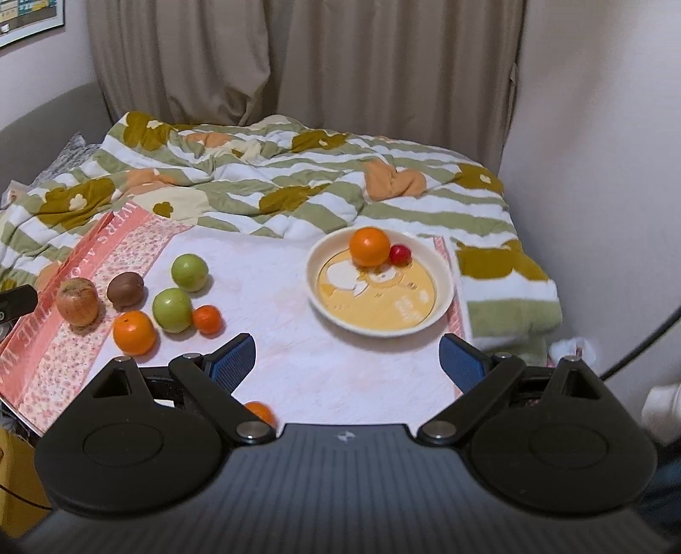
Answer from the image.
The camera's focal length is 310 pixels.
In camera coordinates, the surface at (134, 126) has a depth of 101.9 cm.
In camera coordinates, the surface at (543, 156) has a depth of 93.8 cm.
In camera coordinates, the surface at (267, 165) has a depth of 109.2 cm.
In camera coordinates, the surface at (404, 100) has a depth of 133.8 cm.
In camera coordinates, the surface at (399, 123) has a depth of 141.9 cm.
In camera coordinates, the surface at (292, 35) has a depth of 113.2 cm.
